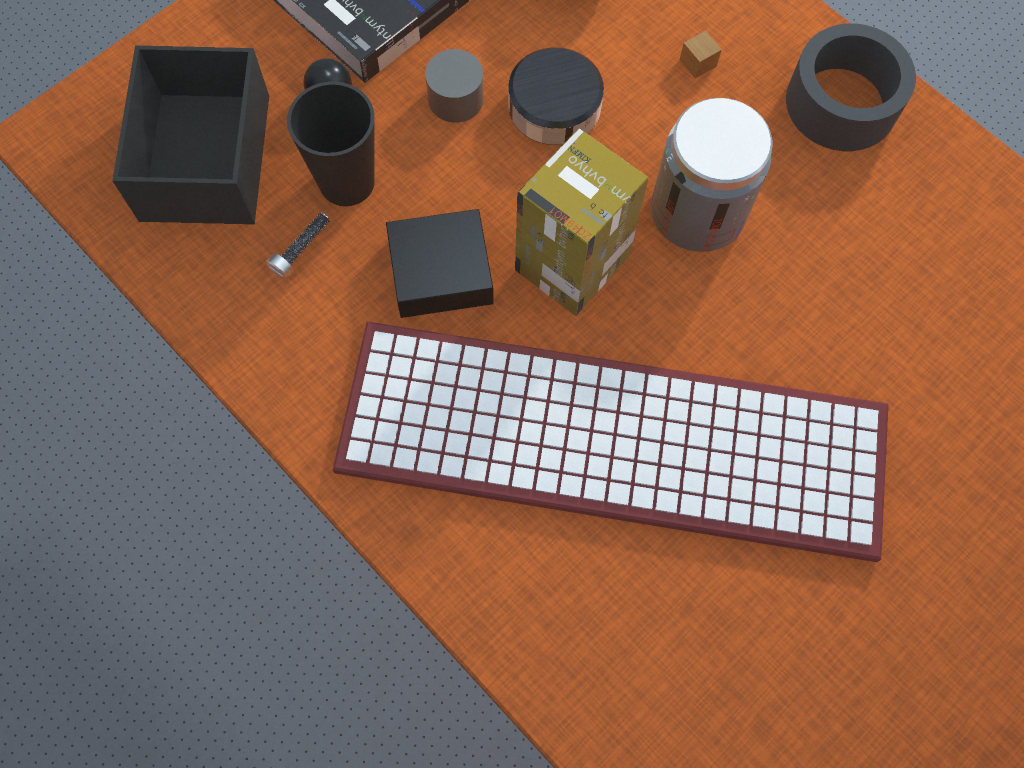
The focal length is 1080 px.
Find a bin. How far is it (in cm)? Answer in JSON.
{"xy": [192, 135], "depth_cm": 97.1}
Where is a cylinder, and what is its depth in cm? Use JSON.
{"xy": [454, 85], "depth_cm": 95.1}
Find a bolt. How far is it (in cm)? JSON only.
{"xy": [296, 248], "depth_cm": 91.9}
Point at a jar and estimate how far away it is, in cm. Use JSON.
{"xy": [711, 174], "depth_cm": 83.3}
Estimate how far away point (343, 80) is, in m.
0.96
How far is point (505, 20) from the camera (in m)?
1.02
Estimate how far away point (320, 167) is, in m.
0.88
